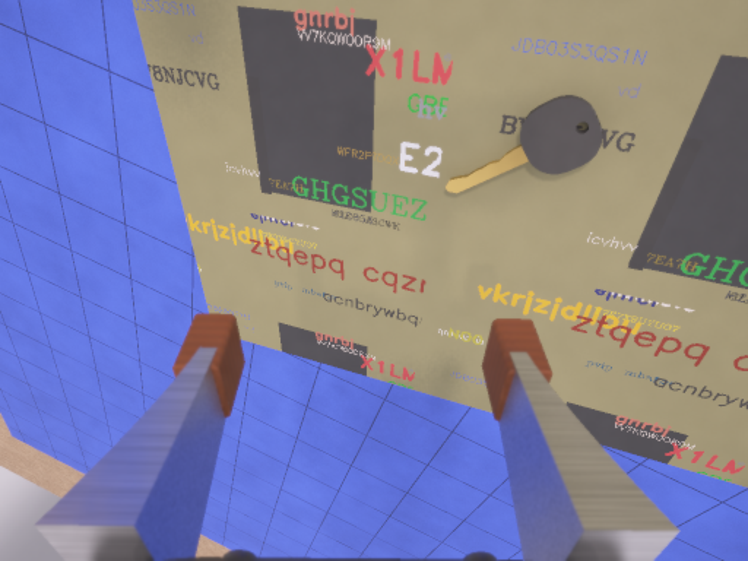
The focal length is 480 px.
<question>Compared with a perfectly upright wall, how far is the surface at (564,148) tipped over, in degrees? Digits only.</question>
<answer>90</answer>
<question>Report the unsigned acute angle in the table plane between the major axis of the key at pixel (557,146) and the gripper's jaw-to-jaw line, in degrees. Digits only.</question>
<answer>36</answer>
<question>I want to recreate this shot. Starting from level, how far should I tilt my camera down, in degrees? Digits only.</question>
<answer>48</answer>
